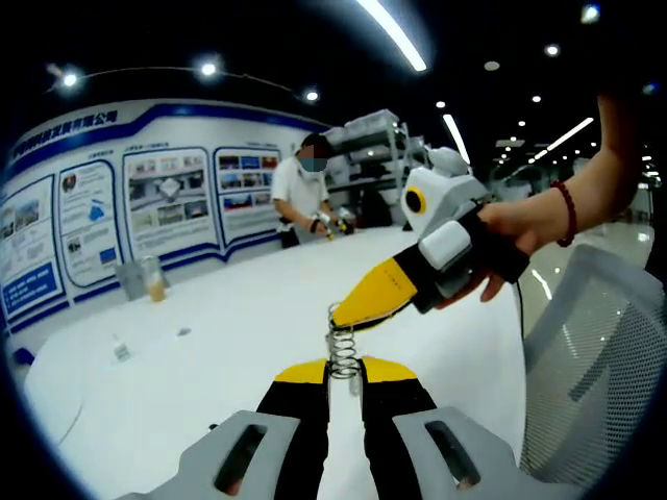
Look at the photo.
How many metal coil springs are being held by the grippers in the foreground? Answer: There is one metal coil spring.
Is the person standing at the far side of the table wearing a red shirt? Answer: No, the shirt worn by that person is white rather than red.
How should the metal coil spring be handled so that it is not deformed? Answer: It should be gripped gently and should not be pulled or squeezed forcefully.
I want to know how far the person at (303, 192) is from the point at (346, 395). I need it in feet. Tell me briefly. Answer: The distance of the person at (303, 192) from the point at (346, 395) is about 4.9 feet.
